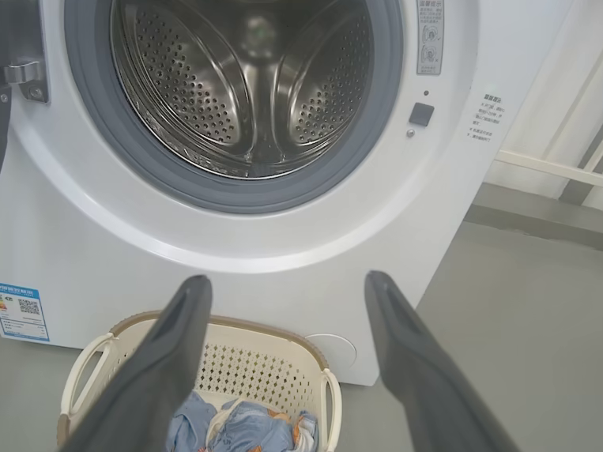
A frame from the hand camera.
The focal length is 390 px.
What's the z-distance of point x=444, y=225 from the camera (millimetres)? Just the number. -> 472
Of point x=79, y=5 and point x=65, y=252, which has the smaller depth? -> point x=79, y=5
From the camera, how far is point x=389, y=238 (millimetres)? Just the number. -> 479
